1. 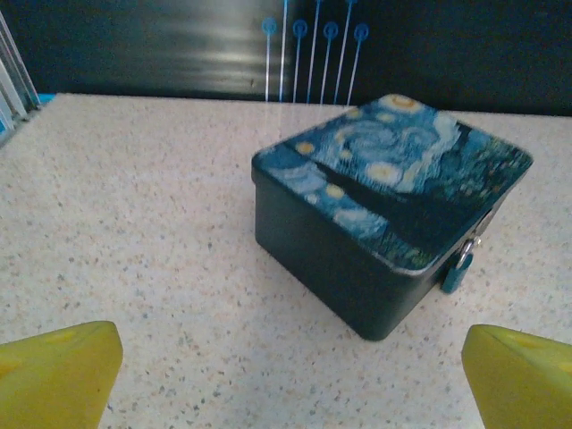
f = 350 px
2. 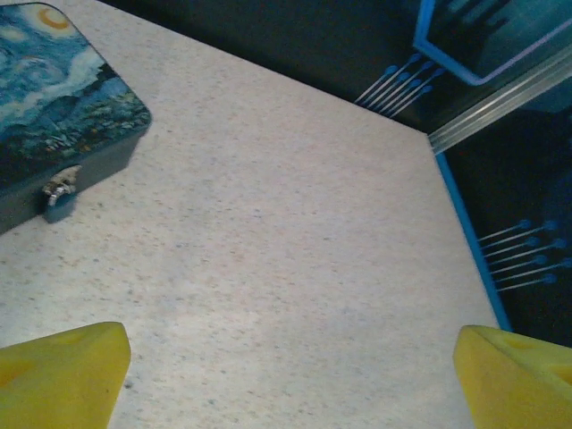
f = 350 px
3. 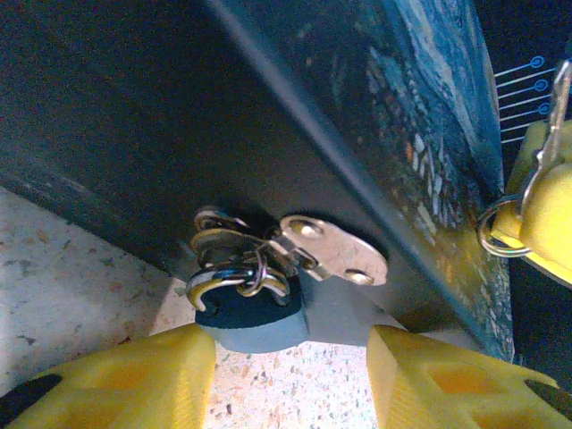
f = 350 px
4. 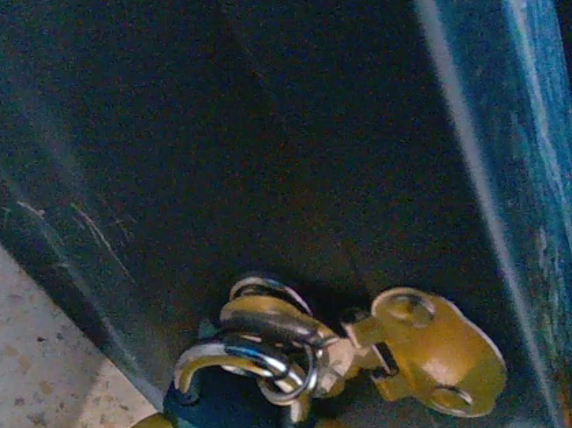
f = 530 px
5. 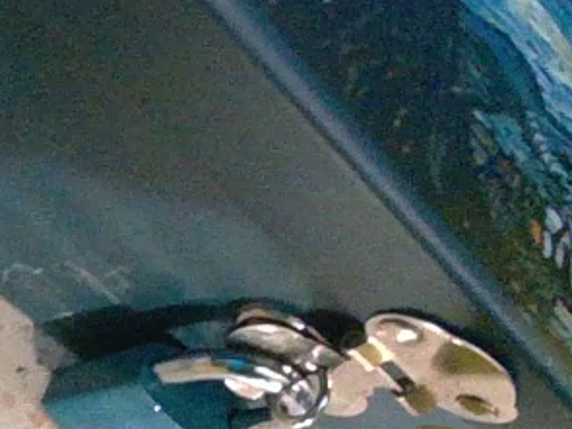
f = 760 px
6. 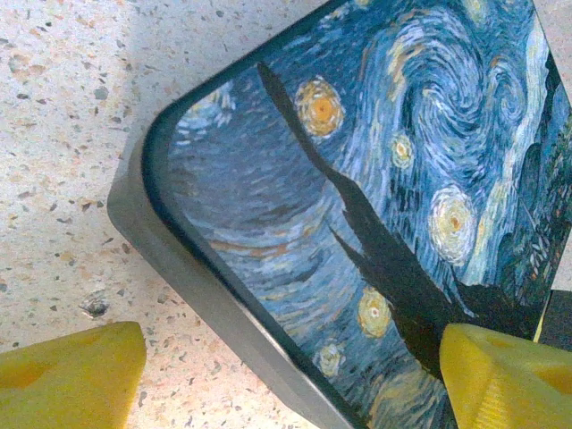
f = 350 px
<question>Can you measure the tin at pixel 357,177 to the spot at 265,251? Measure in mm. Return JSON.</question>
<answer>{"answer_mm": 28}</answer>
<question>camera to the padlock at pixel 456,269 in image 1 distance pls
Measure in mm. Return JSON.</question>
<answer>{"answer_mm": 234}</answer>
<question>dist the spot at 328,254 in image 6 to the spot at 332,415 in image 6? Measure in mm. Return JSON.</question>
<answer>{"answer_mm": 37}</answer>
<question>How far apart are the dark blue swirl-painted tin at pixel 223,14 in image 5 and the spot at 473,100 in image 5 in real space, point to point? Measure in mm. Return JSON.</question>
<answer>{"answer_mm": 37}</answer>
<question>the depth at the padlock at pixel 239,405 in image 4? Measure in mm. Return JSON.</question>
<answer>{"answer_mm": 81}</answer>
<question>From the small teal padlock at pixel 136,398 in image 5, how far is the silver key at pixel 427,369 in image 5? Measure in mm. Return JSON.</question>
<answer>{"answer_mm": 40}</answer>
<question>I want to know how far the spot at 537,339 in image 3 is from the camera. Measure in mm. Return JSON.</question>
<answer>{"answer_mm": 573}</answer>
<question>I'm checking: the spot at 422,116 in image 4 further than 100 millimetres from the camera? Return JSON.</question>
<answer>{"answer": false}</answer>
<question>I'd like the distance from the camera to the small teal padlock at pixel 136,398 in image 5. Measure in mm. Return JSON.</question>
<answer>{"answer_mm": 104}</answer>
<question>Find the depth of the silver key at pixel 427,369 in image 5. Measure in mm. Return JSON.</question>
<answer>{"answer_mm": 90}</answer>
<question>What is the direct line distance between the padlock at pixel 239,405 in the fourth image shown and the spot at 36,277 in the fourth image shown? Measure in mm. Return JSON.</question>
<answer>{"answer_mm": 41}</answer>
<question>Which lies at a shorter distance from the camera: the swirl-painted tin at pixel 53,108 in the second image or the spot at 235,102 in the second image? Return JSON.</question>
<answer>{"answer": "swirl-painted tin at pixel 53,108 in the second image"}</answer>
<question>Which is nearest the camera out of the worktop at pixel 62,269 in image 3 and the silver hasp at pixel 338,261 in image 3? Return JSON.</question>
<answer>{"answer": "silver hasp"}</answer>
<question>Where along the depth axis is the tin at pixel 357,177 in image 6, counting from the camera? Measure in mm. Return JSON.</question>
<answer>{"answer_mm": 77}</answer>
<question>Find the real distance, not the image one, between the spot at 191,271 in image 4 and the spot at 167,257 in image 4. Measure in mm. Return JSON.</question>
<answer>{"answer_mm": 4}</answer>
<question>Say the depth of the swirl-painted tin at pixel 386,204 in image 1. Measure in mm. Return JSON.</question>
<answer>{"answer_mm": 202}</answer>
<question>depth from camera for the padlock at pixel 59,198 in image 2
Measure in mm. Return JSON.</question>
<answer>{"answer_mm": 268}</answer>
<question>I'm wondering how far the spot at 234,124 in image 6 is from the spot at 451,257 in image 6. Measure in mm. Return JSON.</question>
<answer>{"answer_mm": 71}</answer>
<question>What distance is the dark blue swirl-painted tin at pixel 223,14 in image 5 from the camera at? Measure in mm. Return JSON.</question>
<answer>{"answer_mm": 62}</answer>
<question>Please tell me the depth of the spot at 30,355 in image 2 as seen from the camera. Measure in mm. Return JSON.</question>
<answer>{"answer_mm": 71}</answer>
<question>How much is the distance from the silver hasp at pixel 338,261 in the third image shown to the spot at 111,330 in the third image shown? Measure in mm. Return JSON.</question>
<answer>{"answer_mm": 64}</answer>
